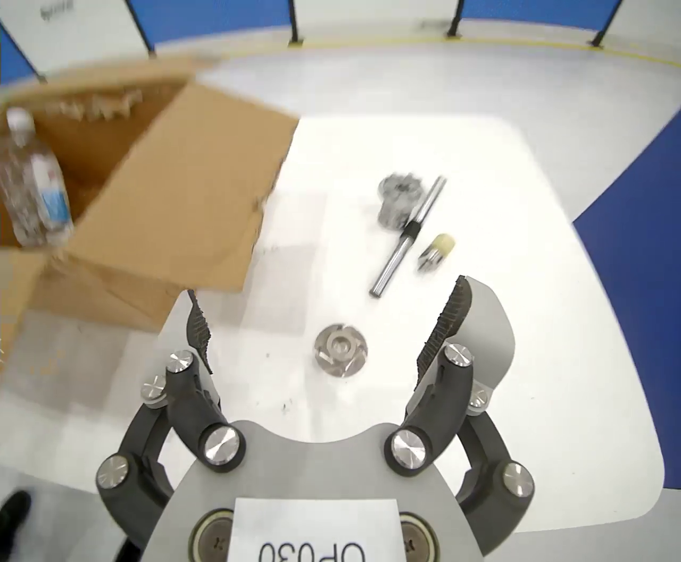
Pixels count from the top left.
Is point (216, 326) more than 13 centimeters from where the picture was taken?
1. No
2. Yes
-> 2. Yes
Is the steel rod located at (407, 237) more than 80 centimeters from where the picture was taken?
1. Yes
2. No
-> 2. No
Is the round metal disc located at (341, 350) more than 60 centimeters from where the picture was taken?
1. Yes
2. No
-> 2. No
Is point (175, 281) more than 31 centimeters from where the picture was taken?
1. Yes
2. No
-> 2. No
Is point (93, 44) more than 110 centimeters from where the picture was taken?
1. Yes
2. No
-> 1. Yes
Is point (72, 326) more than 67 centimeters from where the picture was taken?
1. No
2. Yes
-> 1. No
